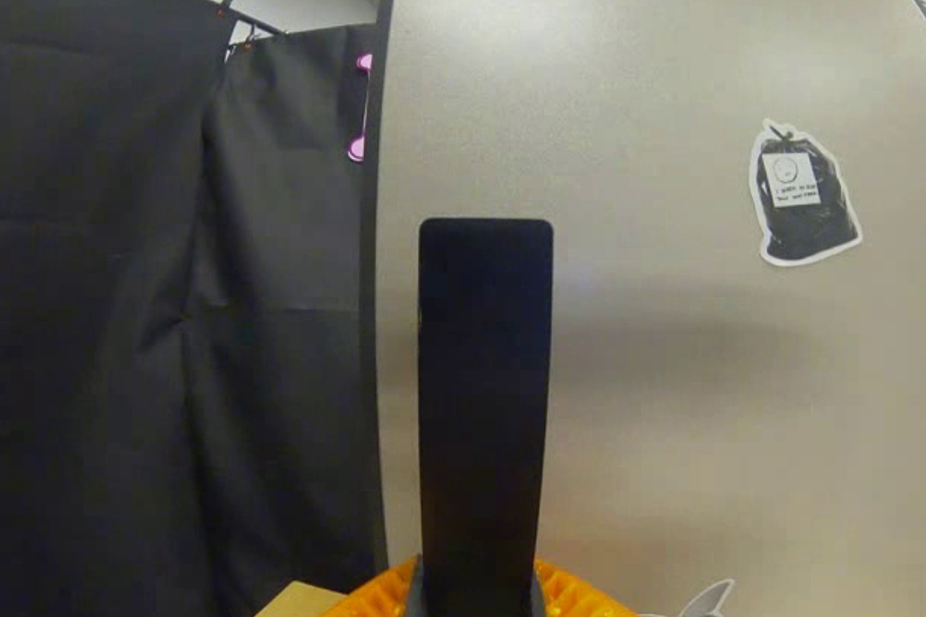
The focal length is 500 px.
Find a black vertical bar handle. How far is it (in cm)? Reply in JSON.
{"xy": [481, 255], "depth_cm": 10.3}
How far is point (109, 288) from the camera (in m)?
0.84
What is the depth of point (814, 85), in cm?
11.6
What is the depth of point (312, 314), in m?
0.97
